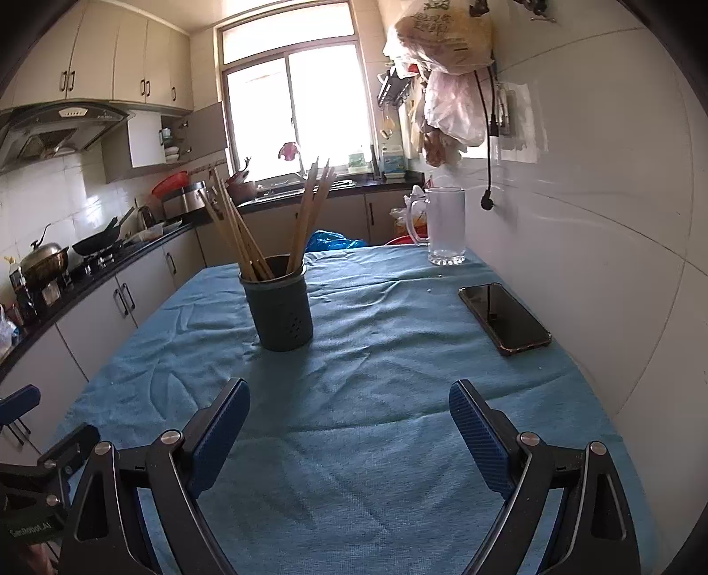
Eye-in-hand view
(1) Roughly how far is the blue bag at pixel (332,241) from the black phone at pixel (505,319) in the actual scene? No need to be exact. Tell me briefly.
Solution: Estimated: 744 mm.
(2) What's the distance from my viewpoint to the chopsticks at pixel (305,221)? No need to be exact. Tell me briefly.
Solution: Approximately 300 mm.
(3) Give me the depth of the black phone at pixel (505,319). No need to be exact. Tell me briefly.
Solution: Its depth is about 321 mm.
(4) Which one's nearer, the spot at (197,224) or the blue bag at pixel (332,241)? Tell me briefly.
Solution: The blue bag at pixel (332,241) is nearer.
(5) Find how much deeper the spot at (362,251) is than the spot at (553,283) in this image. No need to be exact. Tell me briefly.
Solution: Roughly 200 mm farther from the camera.
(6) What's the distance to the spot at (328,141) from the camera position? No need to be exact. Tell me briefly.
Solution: That's 1794 mm.
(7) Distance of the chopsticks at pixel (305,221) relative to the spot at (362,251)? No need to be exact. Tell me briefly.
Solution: Around 339 mm, point to point.
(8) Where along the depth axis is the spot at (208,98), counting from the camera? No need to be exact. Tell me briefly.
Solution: Depth: 1480 mm.
